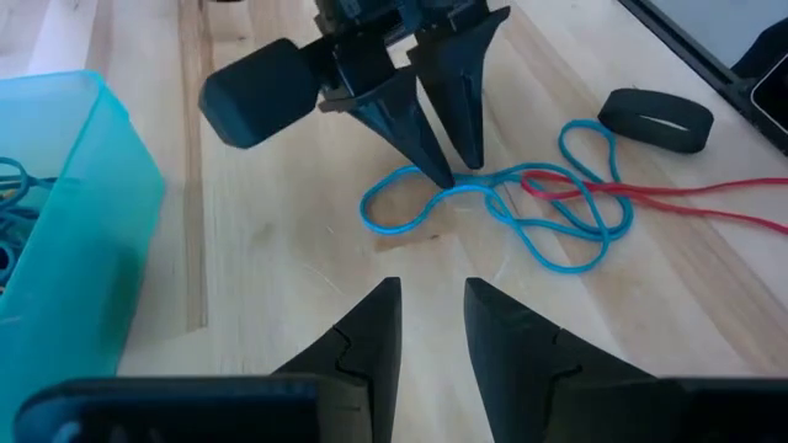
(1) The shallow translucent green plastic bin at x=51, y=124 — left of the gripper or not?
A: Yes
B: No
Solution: A: Yes
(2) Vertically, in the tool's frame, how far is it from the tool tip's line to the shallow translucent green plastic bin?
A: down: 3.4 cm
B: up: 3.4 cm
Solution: B: up: 3.4 cm
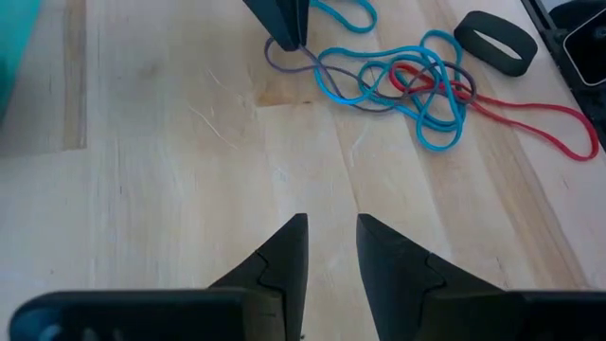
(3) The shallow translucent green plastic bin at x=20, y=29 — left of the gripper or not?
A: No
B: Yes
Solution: B: Yes
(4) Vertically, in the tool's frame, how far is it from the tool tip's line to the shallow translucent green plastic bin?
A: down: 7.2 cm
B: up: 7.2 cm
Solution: B: up: 7.2 cm
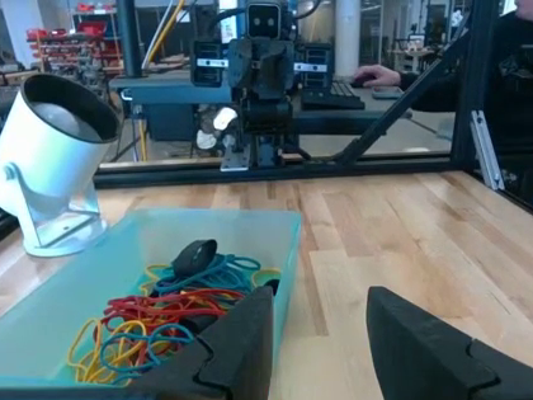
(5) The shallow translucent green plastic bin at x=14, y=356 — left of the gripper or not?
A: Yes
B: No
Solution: A: Yes
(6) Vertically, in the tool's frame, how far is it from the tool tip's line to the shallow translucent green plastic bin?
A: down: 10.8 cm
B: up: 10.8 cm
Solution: A: down: 10.8 cm
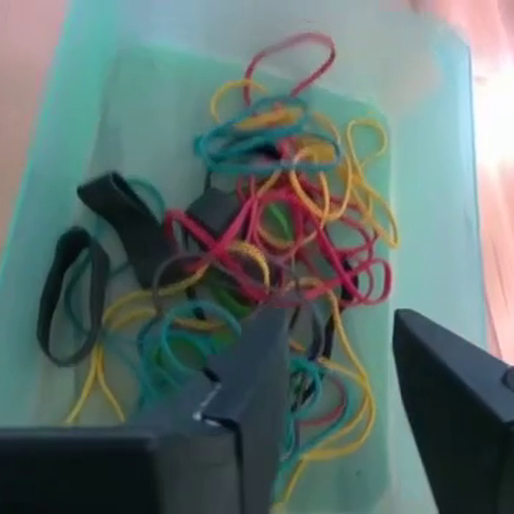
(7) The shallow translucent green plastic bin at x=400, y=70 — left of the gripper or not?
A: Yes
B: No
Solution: B: No
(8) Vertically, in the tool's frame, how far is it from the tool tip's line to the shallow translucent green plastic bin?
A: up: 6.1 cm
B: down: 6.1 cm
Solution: A: up: 6.1 cm
